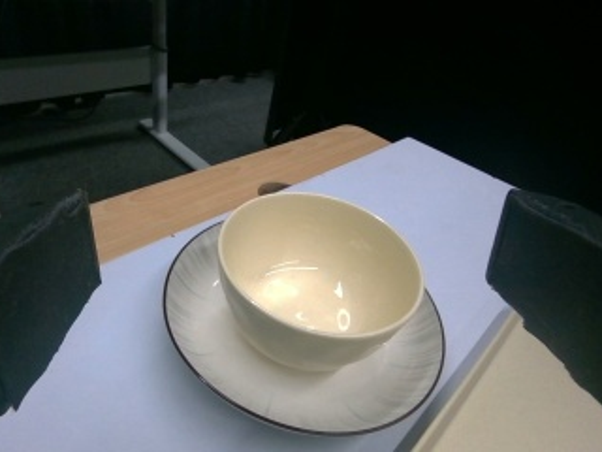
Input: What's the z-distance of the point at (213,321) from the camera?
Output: Estimated at 10.4 in.
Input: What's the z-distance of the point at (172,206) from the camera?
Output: Estimated at 15.7 in.
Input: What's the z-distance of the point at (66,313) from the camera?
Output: Estimated at 2.9 in.
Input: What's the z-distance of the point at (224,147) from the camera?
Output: Estimated at 72.1 in.
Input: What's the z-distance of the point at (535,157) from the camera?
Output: Estimated at 32.6 in.
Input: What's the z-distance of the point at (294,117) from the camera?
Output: Estimated at 56.9 in.
